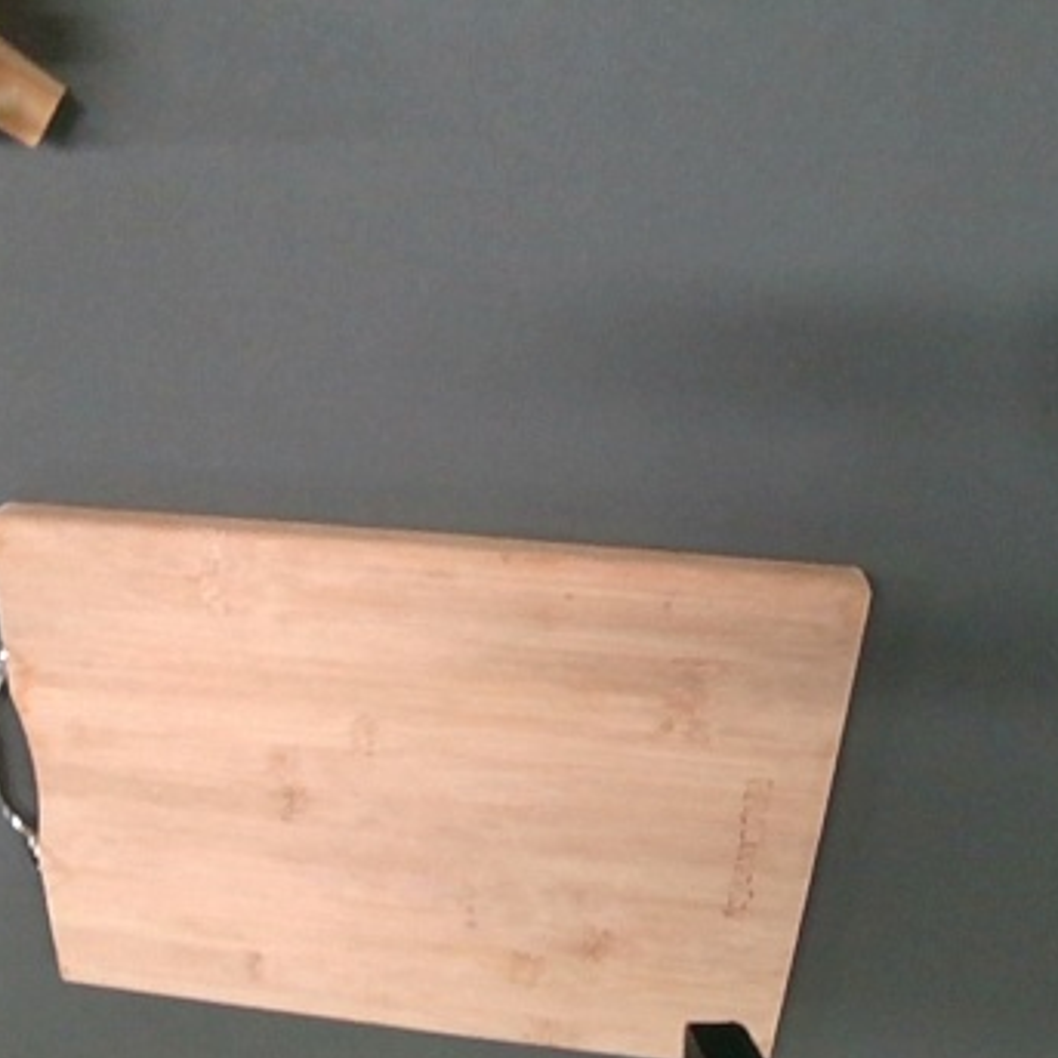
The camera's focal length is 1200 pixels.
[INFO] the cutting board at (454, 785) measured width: 12.8 inches
